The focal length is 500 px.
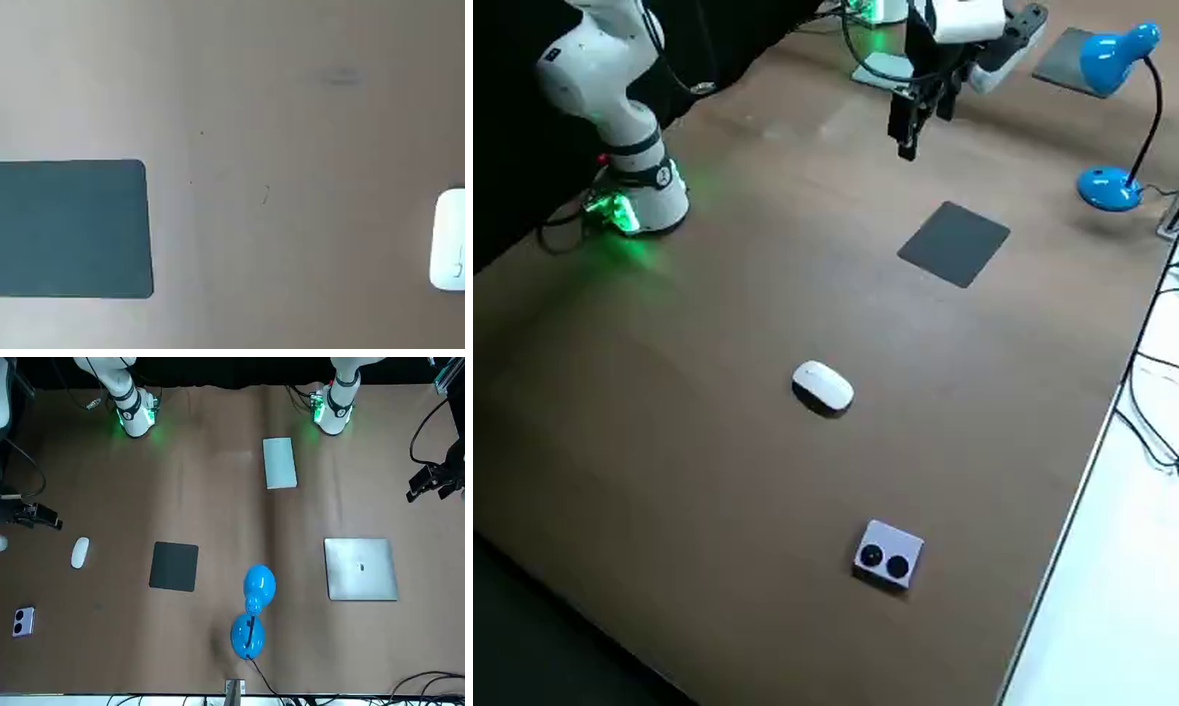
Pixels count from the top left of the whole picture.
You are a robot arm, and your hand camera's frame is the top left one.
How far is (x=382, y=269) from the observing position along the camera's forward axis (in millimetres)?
535

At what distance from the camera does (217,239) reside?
0.562 meters

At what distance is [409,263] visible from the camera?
53.0cm

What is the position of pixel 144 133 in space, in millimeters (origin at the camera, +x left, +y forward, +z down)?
(98, 564, -45)

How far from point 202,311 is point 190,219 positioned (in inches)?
4.33

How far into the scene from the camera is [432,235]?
0.524 meters

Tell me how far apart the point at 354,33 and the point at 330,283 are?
0.887ft

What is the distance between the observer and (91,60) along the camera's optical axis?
0.566 metres

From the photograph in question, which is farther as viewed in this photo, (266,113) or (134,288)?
(134,288)

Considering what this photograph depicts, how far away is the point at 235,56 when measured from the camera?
540 millimetres

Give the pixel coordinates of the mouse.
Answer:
(458, 237)

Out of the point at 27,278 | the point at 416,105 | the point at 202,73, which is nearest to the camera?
the point at 416,105

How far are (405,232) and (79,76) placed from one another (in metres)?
0.399

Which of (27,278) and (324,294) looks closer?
(324,294)

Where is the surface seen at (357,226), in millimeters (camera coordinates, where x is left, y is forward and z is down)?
(-138, 536, 58)

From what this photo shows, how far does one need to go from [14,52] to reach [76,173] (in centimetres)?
15.0

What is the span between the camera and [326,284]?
547 millimetres

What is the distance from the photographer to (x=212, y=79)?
547 millimetres
